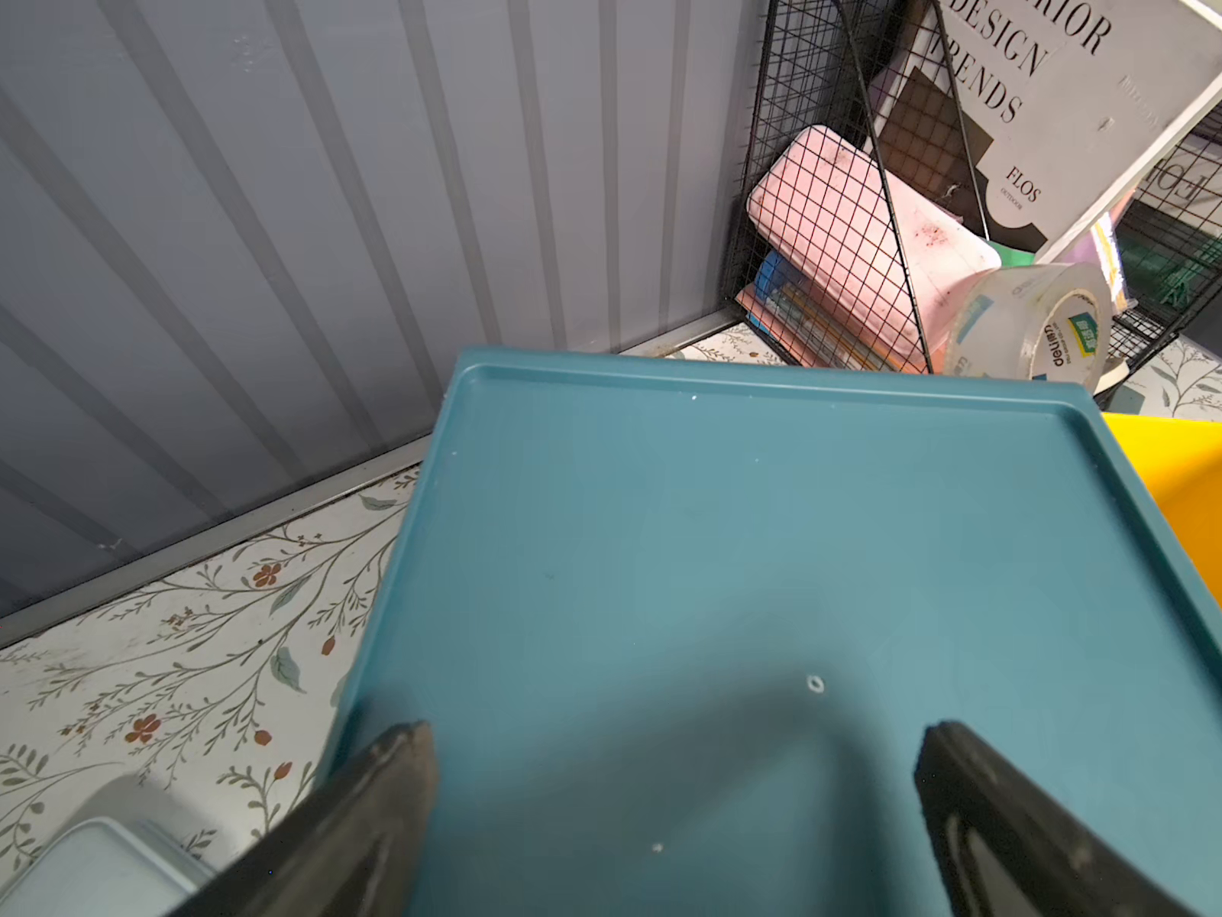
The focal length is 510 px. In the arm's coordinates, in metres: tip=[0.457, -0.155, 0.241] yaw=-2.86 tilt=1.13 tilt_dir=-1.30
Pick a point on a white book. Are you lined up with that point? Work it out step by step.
White book: pixel (1085, 84)
Where the gripper would land if lowered straight down: (668, 753)
Offset right in the image ≈ 0.238 m
Offset up in the image ≈ 0.317 m
Image right, in the arm's axes = (cos(yaw), sin(yaw)) = (cos(-2.86), sin(-2.86)) = (-0.961, -0.278)
Image up, in the arm's axes = (-sin(yaw), cos(yaw)) = (0.278, -0.961)
Move = offset right × image right + offset up × image up = 0.238 × (-0.961, -0.278) + 0.317 × (0.278, -0.961) = (-0.141, -0.371) m
Target = tip + move = (0.457, -0.155) + (-0.141, -0.371) = (0.316, -0.526) m
Distance to move = √((-0.141)² + (-0.371)²) = 0.397 m
Lined up (within 0.02 m)? 0.397 ≥ 0.02, so no
